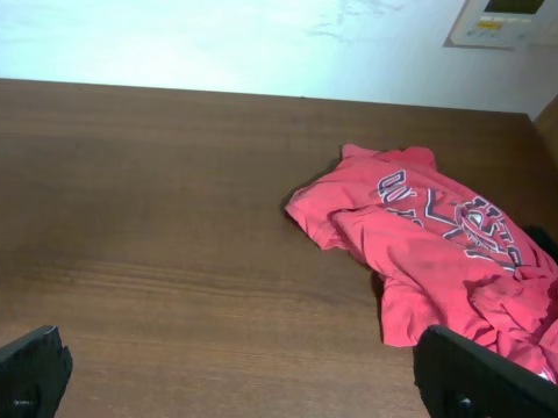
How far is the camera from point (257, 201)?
0.593 m

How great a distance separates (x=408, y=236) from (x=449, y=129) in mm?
311

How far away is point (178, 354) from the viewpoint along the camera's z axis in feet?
1.458

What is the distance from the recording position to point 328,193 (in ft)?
1.892

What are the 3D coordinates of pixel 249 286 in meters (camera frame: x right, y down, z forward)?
(-0.041, 0.105, 0.510)

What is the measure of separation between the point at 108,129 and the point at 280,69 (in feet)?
1.091

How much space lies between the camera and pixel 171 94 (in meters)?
0.715

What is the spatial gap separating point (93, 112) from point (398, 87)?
577mm

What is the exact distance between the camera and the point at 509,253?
1.717 feet

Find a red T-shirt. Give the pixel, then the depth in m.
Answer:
(429, 244), 0.538 m

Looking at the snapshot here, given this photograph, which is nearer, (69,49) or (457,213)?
(457,213)

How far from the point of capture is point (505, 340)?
464mm

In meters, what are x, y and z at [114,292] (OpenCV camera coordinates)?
(-0.217, 0.110, 0.476)

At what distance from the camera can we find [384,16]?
63.0 centimetres

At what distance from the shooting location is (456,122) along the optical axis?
766mm

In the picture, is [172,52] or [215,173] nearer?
[215,173]

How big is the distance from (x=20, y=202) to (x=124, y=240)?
0.592ft

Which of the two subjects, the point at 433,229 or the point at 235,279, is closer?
the point at 235,279
